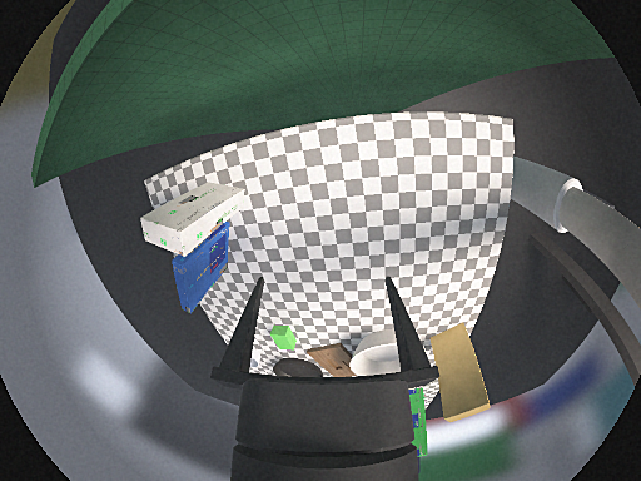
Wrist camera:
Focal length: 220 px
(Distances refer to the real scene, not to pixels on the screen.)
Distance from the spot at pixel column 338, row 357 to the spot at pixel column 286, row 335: 13 centimeters
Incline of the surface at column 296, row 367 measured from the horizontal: 7°
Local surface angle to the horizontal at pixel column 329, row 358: 7°
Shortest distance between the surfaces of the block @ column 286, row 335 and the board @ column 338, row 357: 3 centimeters
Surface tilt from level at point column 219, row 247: 90°
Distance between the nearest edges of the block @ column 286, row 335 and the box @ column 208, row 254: 15 centimeters
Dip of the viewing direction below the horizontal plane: 60°
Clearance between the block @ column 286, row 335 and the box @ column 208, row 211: 23 centimeters
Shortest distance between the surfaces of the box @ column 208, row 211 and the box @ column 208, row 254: 3 centimeters
